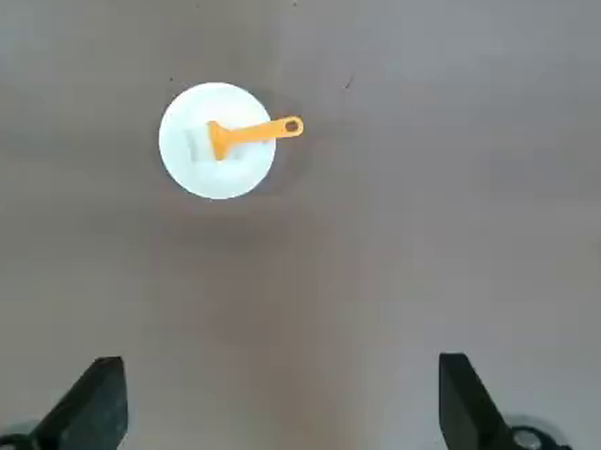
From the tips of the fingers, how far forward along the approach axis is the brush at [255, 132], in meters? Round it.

0.40

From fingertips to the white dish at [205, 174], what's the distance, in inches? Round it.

17

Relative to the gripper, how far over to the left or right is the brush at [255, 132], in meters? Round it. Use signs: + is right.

-0.05

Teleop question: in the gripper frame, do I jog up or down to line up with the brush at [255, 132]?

up

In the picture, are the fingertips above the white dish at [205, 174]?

no

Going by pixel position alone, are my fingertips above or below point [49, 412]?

above

